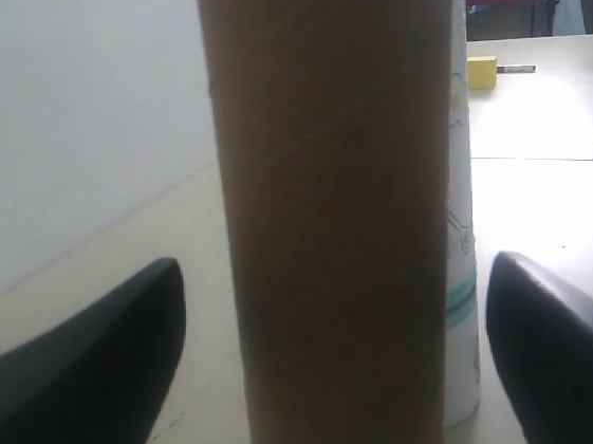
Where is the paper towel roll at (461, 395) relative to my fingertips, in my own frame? right: 0.064 m, then down: 0.132 m, then forward: 0.115 m
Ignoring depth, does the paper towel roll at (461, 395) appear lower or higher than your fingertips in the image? lower
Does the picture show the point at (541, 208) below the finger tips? no
